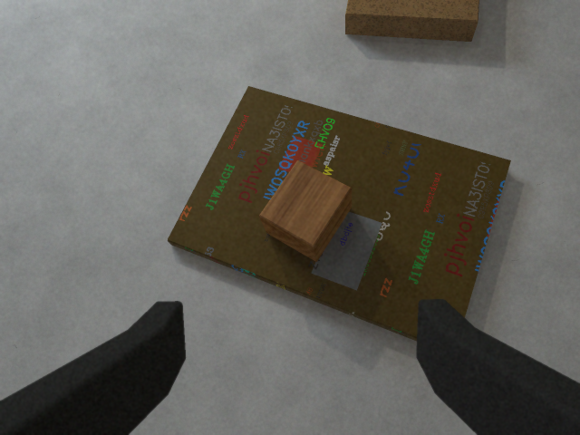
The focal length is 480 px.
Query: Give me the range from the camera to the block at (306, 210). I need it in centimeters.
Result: 30.3
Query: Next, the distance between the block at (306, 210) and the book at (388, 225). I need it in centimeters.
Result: 6.3
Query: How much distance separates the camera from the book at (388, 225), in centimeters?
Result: 32.9
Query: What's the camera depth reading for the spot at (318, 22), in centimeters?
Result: 41.7
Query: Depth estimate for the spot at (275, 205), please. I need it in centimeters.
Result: 30.7
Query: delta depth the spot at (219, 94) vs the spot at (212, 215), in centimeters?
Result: 5.2
